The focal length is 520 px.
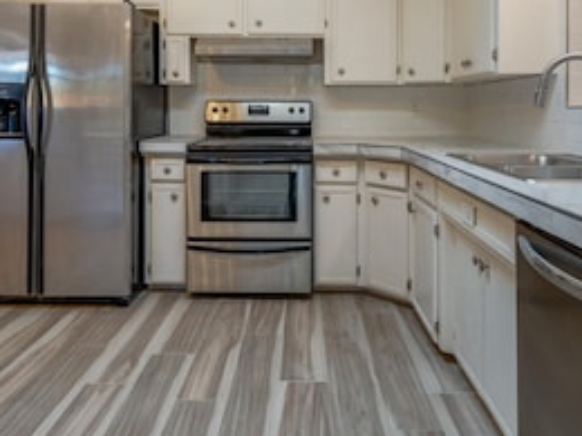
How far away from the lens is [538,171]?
73.8 inches

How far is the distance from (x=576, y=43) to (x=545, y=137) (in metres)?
0.47

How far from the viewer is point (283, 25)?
3227 millimetres

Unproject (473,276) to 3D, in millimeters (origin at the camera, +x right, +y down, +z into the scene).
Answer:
(671, 185, 2009)

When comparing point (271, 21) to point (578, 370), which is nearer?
point (578, 370)

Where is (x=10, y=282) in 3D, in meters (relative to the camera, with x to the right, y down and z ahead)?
(-1.61, 0.33, 3.07)

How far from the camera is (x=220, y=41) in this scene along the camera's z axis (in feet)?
11.0

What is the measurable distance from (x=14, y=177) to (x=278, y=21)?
1.85 meters

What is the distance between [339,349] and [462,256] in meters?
0.78

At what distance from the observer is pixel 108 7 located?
109 inches

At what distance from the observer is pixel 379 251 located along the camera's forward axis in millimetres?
3202

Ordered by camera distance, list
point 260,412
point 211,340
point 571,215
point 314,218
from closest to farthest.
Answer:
point 571,215
point 260,412
point 211,340
point 314,218

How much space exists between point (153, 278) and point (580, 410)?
261 centimetres

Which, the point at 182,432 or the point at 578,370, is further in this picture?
the point at 182,432

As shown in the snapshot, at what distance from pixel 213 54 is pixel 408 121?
57.0 inches

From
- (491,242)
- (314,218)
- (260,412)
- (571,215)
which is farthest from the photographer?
(314,218)

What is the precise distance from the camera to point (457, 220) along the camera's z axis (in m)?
2.10

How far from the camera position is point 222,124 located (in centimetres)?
345

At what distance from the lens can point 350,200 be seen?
10.5 feet

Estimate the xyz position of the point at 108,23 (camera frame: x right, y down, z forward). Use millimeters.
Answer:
(-1038, -1121, 2771)

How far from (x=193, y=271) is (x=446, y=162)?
5.67ft

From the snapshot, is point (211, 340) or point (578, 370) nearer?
point (578, 370)

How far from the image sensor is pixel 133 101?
2958 mm
